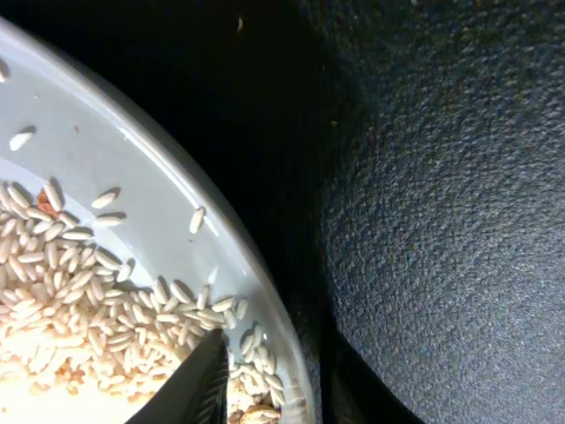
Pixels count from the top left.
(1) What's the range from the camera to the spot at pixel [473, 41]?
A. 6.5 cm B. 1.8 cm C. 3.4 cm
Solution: A
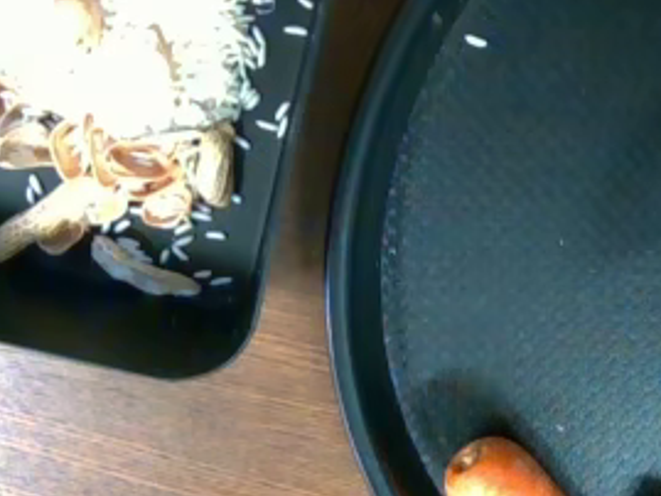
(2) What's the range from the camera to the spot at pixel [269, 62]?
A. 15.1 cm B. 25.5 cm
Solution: B
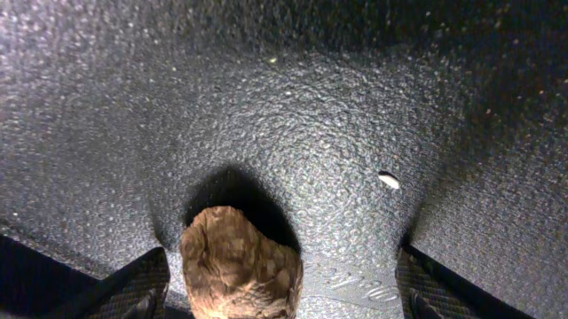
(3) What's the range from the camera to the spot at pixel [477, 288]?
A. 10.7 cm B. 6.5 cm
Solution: B
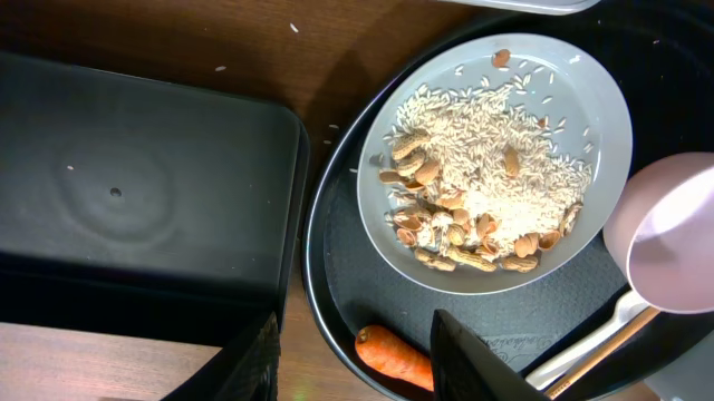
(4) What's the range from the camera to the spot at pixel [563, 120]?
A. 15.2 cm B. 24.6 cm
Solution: B
